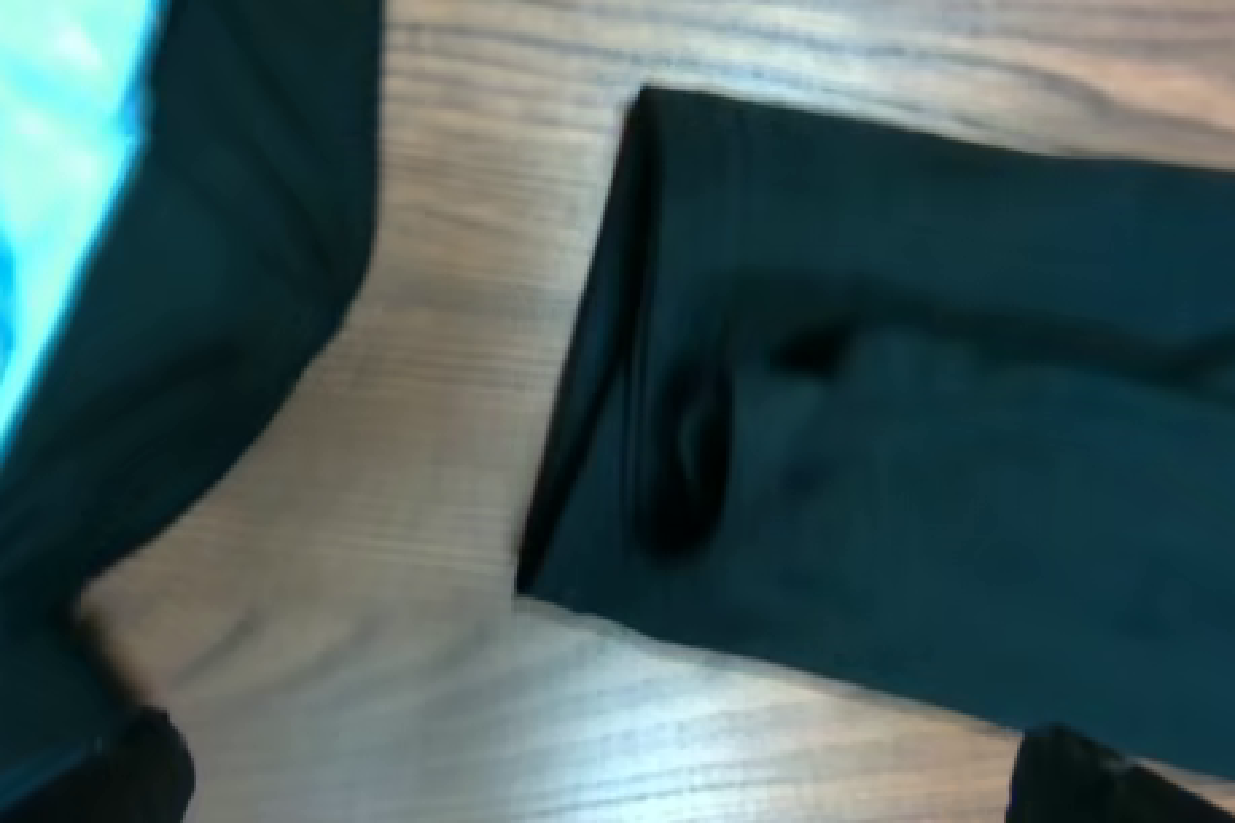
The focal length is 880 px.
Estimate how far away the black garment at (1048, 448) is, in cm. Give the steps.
True size ≈ 15.5 cm
Endpoints: (983, 715), (1119, 161)
Apparent size = √((1119 - 983)² + (715 - 161)²) = 570 px
Depth = focal length × true size / apparent size = 880 × 15.5 / 570 = 23.9 cm
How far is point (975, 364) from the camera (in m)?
0.224
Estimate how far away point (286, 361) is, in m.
0.209
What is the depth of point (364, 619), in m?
0.235
